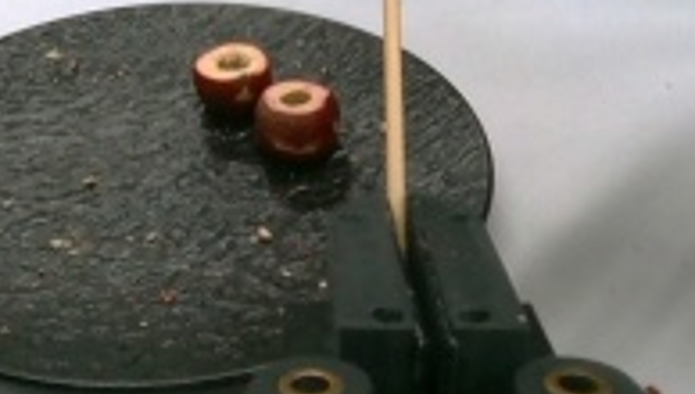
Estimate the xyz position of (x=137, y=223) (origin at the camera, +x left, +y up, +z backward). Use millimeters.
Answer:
(67, -9, -246)

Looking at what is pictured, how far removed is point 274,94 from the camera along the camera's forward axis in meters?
0.273

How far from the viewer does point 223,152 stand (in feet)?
0.915

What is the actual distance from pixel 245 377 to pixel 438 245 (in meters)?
0.108

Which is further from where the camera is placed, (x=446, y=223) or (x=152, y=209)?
(x=152, y=209)

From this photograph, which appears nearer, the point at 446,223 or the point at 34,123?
the point at 446,223

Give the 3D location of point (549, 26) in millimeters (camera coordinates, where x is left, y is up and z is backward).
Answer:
(-101, 85, -395)

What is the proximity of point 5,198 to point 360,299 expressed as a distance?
0.651ft

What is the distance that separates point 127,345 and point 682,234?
0.189 m

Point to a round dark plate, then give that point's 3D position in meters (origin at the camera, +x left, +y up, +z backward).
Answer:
(8, 234), at (0.104, -0.012, -0.234)

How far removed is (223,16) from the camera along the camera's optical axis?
335mm

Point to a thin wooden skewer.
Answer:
(388, 73)

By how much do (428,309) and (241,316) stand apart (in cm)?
13.4

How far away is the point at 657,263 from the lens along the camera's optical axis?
25.9 cm

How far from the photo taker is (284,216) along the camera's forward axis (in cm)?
25.2

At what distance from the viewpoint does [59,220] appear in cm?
24.3

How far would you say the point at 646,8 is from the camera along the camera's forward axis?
415mm

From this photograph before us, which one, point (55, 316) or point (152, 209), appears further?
point (152, 209)

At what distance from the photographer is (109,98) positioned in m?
0.298
